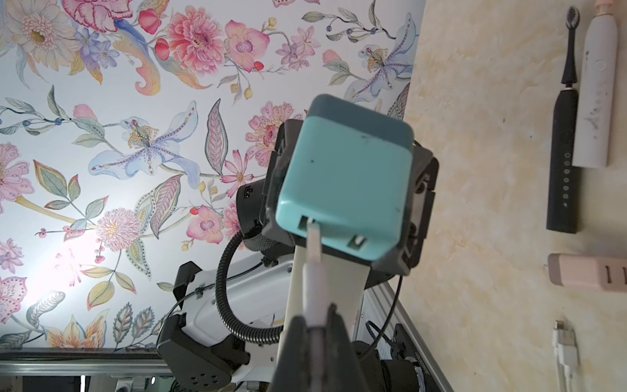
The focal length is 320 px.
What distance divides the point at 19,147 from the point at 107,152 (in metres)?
0.170

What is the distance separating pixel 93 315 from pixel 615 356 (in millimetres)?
963

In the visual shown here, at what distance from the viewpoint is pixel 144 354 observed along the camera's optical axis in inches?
34.29

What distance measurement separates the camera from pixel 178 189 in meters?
0.762

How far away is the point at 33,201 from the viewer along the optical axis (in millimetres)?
719

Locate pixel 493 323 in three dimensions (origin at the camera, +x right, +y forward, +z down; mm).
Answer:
(230, 434, 149)

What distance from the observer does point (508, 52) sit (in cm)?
40.8

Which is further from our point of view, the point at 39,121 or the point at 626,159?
the point at 39,121

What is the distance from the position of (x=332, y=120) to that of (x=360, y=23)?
0.701 metres

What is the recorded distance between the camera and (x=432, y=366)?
0.554 metres

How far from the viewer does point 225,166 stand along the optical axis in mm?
762

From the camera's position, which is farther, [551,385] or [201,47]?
[201,47]

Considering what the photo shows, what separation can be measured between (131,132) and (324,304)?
0.754 meters

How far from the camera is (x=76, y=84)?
0.658 meters

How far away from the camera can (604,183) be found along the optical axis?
29.7 cm

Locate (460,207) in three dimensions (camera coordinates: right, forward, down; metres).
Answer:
(0.228, 0.505, 0.012)

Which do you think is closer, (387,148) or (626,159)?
(387,148)
